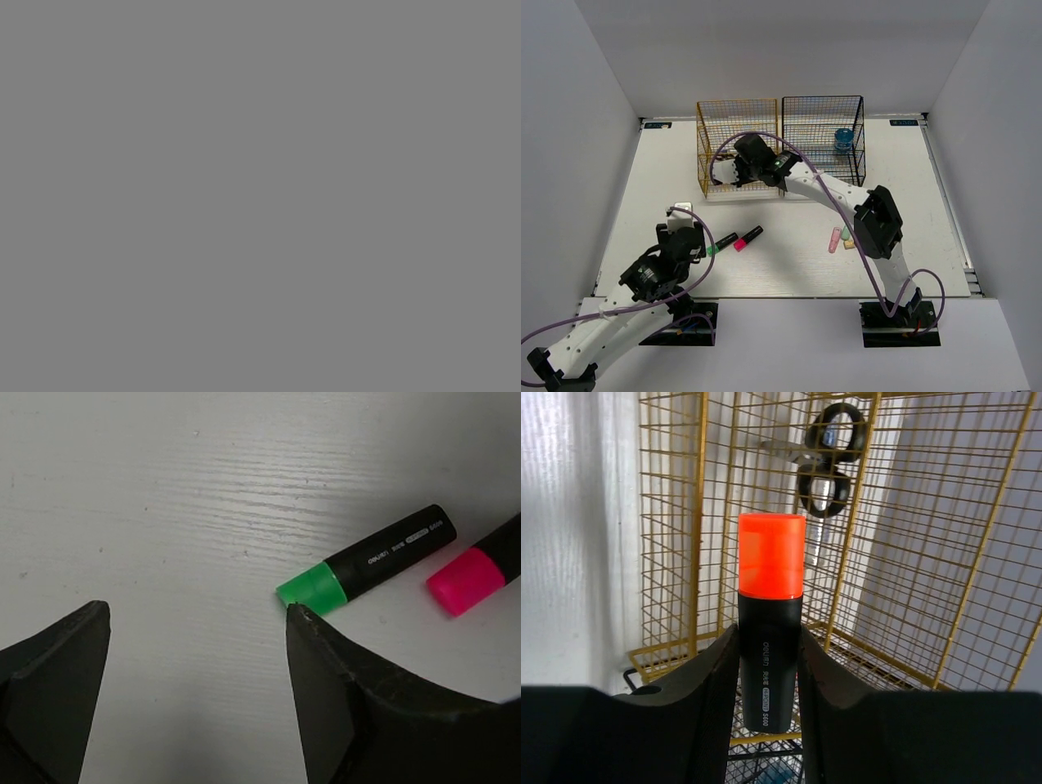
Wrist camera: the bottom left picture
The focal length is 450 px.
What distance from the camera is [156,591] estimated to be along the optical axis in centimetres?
27.3

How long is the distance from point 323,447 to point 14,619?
22.3 centimetres

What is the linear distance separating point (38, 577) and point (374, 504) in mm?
214

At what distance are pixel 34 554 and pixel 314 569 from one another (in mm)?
177

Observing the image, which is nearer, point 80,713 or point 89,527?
point 80,713

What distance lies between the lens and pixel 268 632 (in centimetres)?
27.1

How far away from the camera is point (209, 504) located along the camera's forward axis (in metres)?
0.276

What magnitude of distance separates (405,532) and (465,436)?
73 millimetres

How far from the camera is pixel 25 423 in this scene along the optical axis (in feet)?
0.921

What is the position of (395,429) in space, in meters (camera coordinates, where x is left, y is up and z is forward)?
(-0.081, 0.096, 0.277)

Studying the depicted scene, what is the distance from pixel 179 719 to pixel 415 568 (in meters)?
0.164

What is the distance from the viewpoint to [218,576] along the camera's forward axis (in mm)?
273

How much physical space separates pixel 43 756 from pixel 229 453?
0.728 feet

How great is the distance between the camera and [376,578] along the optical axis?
0.260 meters

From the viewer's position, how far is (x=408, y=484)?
0.275 m

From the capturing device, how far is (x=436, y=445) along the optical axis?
0.276m

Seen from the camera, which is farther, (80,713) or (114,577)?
(114,577)

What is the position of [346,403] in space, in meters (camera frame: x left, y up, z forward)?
(-0.053, 0.113, 0.278)

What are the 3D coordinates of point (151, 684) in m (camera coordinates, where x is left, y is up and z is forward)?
(0.066, -0.058, 0.270)

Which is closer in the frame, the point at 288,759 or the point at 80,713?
the point at 80,713

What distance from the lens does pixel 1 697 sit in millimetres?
74
